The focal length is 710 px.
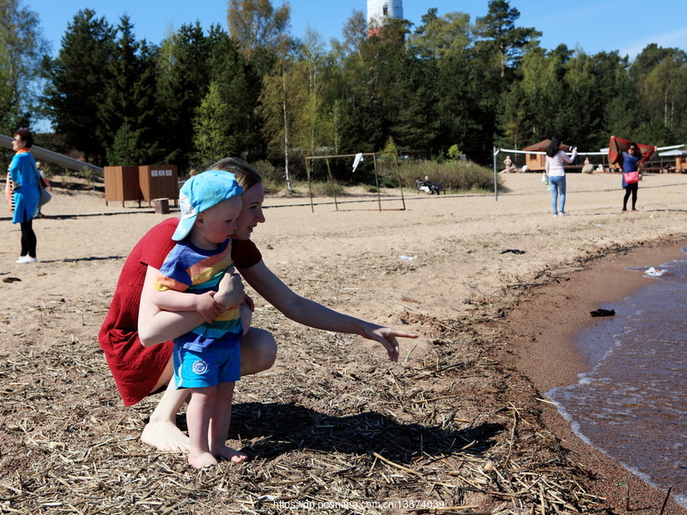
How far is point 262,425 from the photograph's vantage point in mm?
3582

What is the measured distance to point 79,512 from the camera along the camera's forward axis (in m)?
2.67

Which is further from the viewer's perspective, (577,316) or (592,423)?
(577,316)

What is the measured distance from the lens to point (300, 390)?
4.13 meters

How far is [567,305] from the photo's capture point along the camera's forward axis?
24.5 ft

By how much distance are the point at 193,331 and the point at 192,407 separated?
328 millimetres

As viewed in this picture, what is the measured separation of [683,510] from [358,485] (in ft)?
4.63

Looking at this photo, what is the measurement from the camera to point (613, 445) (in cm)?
372

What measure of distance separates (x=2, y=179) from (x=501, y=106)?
1777 inches

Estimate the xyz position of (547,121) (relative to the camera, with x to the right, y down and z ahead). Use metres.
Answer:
(18.18, -12.13, 62.71)

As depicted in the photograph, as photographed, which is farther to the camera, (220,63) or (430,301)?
(220,63)

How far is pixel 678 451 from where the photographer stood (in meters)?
3.63

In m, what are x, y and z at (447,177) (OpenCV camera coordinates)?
(5.34, -4.11, 36.10)

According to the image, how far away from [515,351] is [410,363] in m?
1.09

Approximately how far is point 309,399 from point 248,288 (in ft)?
11.4

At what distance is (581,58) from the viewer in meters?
78.2

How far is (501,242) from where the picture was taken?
11517mm

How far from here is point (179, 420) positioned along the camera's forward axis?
3625 millimetres

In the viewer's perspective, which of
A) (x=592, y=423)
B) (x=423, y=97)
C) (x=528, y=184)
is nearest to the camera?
(x=592, y=423)

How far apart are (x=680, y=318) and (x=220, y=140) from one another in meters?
28.8

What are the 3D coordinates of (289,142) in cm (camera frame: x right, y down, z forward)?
(-282, -603, 3725)

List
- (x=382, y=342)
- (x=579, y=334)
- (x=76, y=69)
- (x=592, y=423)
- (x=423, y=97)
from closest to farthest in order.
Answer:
(x=382, y=342)
(x=592, y=423)
(x=579, y=334)
(x=76, y=69)
(x=423, y=97)

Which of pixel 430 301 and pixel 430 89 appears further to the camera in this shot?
pixel 430 89
